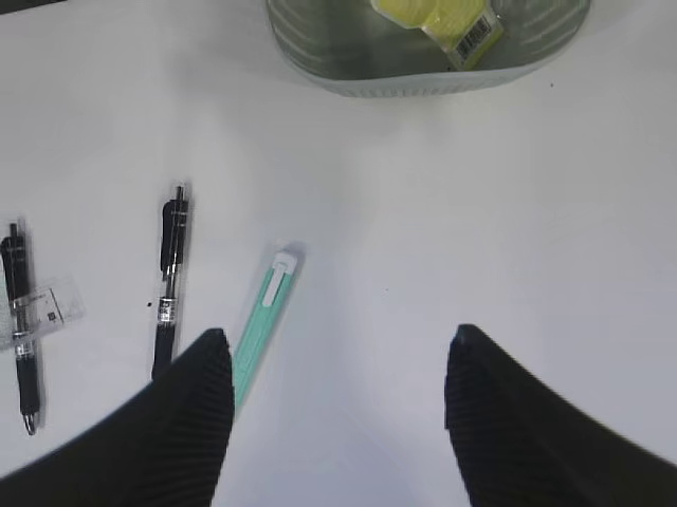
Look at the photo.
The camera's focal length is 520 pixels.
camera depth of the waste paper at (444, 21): 30.0 centimetres
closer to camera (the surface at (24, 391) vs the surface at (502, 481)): The surface at (502, 481)
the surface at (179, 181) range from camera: 34.9 centimetres
